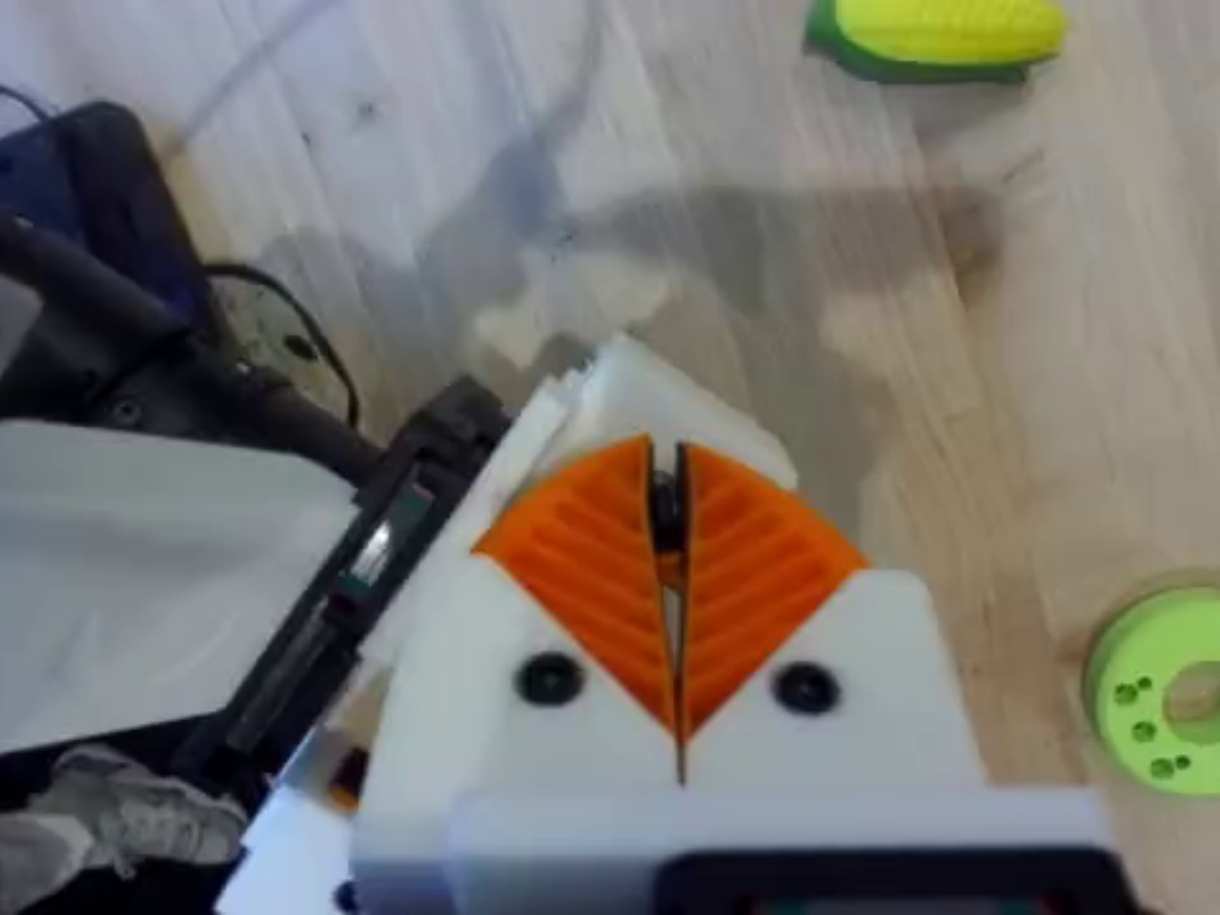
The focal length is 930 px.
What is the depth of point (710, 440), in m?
0.216
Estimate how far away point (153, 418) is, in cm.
19.4
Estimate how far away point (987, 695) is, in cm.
40.6
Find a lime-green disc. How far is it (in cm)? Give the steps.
Location: (1193, 626)
Edge pixels: (1199, 588), (1199, 794)
Size in the image = 794 - 588 = 206 px
Physical size ~ 8.9 cm
Distance = focal length * physical size / size in the image = 930 * 8.9 / 206 = 40.2 cm
